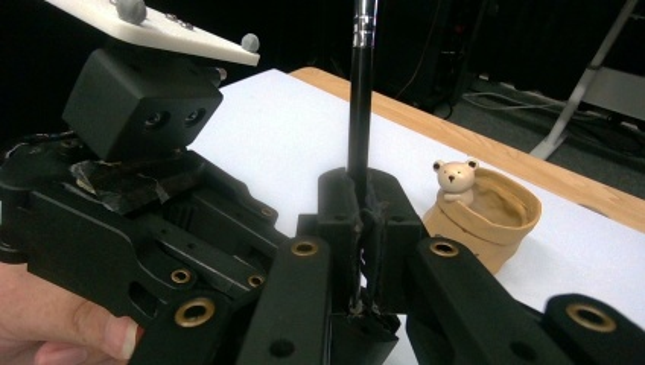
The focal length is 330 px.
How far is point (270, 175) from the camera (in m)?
0.401
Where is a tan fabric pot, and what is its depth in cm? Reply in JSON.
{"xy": [489, 224], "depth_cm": 25.0}
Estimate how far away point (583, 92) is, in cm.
135.6
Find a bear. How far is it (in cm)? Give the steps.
Location: (455, 172)
Edge pixels: (456, 161), (456, 199)
Apparent size = 199 - 161 = 38 px
Real size ~ 3.1 cm
Depth = focal length * real size / apparent size = 330 * 3.1 / 38 = 26.9 cm
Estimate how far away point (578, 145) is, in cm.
158.7
